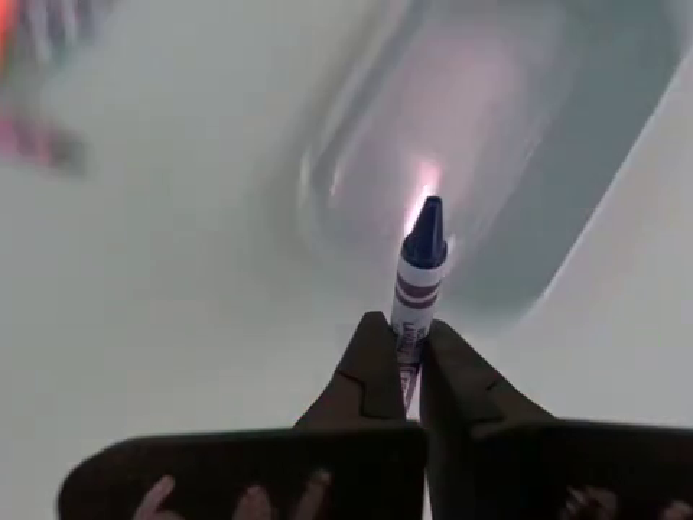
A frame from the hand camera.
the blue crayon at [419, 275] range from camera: 3 inches
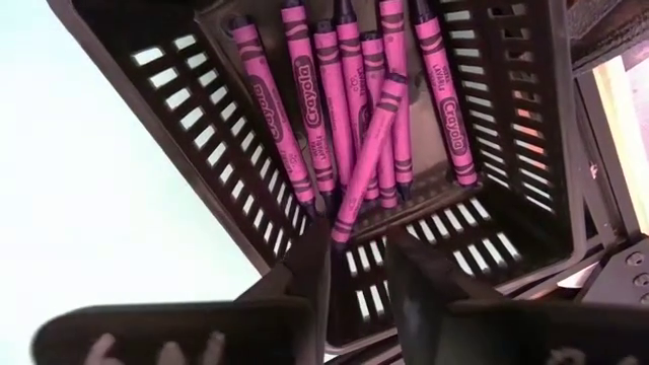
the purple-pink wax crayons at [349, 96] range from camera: 5 inches
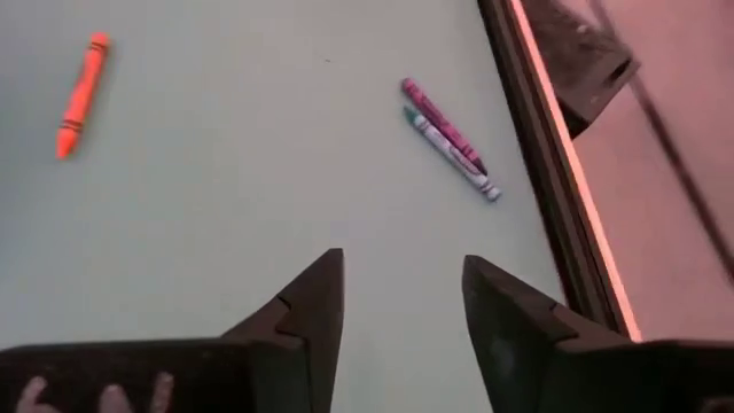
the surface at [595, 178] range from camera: 52 inches
